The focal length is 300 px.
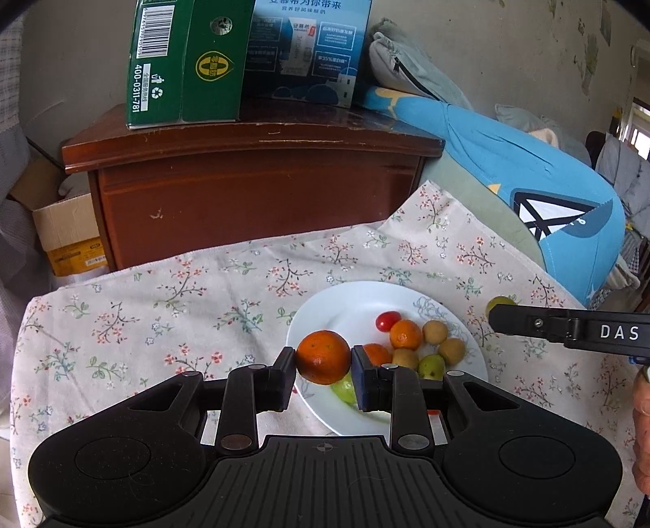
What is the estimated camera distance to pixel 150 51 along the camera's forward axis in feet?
0.59

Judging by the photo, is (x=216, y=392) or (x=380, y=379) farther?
(x=380, y=379)

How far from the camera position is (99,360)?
8.67 inches

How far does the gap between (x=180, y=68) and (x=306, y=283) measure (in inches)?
10.65

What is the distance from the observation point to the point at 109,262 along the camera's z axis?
0.30 metres

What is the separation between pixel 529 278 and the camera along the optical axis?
32.4 cm

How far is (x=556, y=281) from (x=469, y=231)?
14.2 centimetres

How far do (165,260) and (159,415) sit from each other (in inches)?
12.15

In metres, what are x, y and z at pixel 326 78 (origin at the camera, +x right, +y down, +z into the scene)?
(0.001, -0.370, 0.468)

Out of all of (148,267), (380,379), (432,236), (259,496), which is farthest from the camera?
(432,236)

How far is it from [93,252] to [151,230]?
0.20m

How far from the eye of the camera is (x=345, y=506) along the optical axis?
0.130ft

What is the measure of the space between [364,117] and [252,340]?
365 millimetres

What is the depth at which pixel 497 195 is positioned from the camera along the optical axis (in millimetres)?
350

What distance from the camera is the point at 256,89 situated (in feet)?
1.55

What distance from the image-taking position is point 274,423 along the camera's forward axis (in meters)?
0.22

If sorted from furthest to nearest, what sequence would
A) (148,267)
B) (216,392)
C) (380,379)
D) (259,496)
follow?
(148,267), (380,379), (216,392), (259,496)

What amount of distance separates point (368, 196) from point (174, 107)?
0.29m

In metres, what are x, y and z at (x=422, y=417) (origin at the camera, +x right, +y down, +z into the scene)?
(0.026, 0.036, 0.072)

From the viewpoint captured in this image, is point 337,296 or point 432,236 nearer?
point 337,296

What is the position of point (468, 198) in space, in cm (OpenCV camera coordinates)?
(20.7, -12.0, 39.5)

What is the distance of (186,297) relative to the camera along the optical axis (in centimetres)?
30.4

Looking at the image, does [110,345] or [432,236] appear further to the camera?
[432,236]
